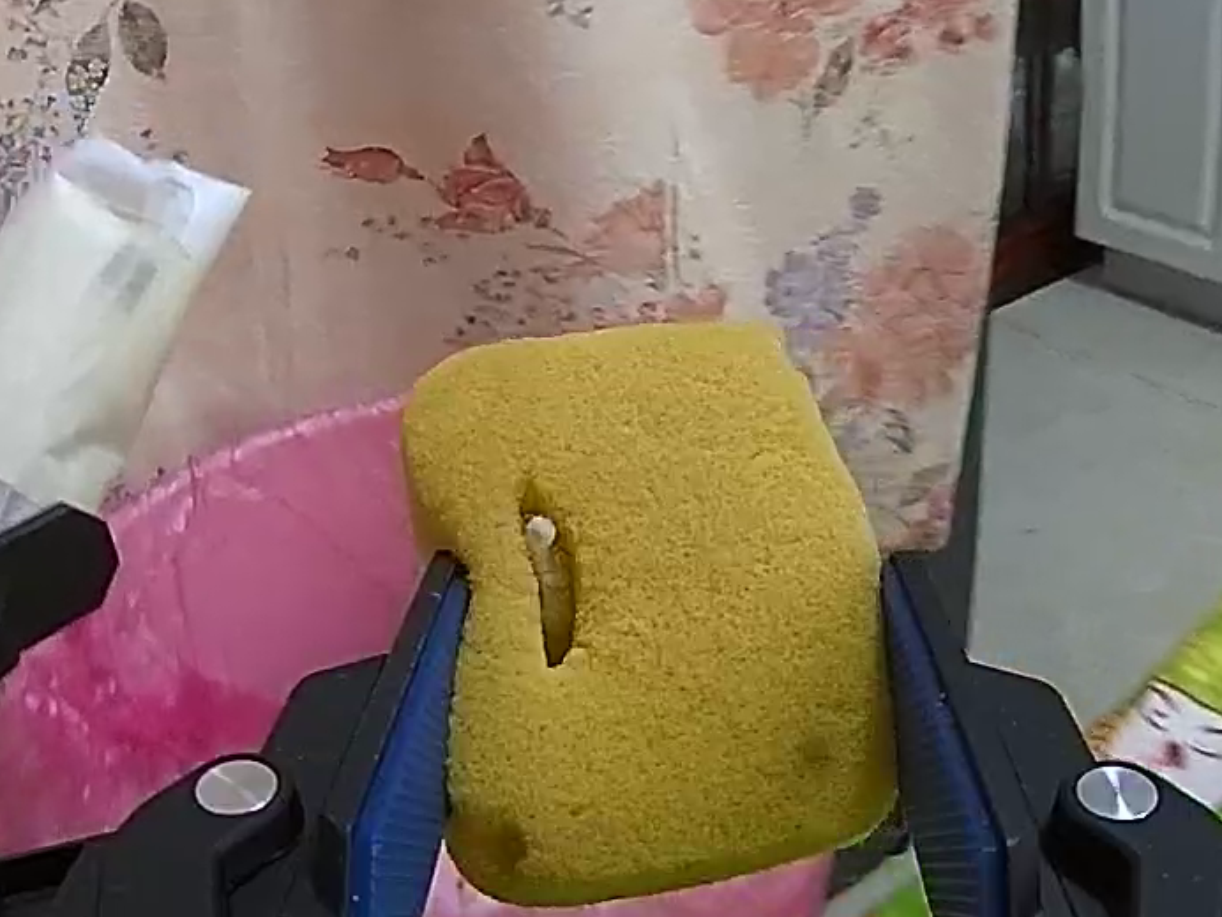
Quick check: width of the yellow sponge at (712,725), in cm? 4.3 centimeters
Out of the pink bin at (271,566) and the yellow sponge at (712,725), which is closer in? the yellow sponge
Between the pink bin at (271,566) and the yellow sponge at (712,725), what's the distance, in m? 0.300 meters
